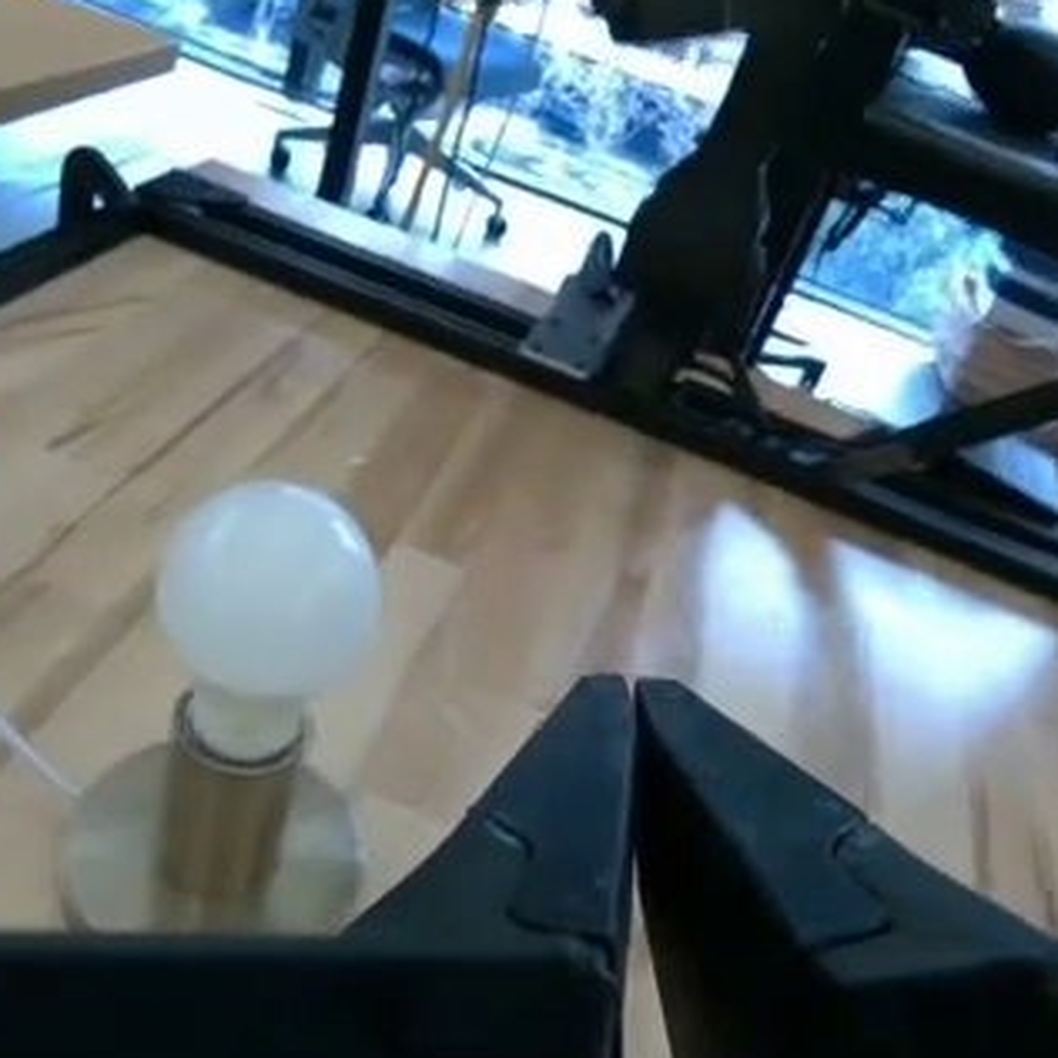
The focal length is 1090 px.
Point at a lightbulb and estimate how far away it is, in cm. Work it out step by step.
Location: (269, 594)
Endpoints: (236, 486), (304, 707)
Size in the image = sqrt((304 - 236)**2 + (707 - 486)**2) = 231 px
Physical size ~ 6.1 cm
Depth = focal length * physical size / size in the image = 1090 * 6.1 / 231 = 28.8 cm
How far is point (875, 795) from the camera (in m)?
0.503
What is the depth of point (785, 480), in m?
0.725
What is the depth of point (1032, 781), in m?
0.547
